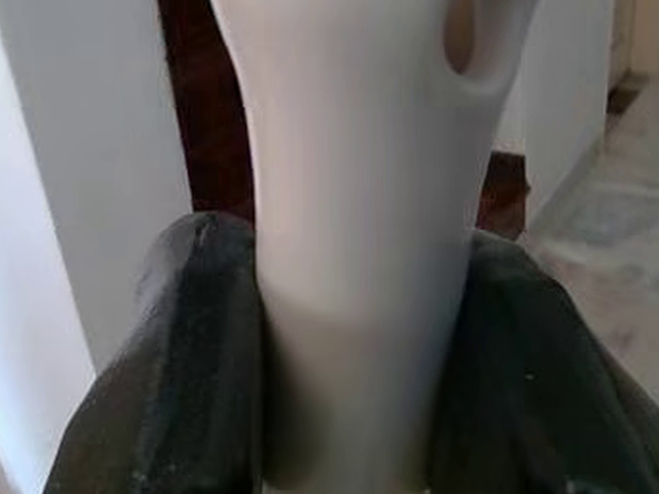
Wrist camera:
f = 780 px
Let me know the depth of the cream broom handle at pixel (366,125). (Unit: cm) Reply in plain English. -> Close to 6.0 cm.
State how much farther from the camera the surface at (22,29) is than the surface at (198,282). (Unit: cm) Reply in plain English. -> Looks like 46.0 cm.
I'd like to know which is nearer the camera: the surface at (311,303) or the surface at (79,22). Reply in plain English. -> The nearer one is the surface at (311,303).
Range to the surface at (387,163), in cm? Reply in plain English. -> Maybe 6.2 cm.
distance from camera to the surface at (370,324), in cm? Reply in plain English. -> Looks like 6.9 cm.
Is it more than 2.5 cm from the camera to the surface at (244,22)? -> yes
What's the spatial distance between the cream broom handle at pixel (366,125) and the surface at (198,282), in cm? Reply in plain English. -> Around 2.0 cm.
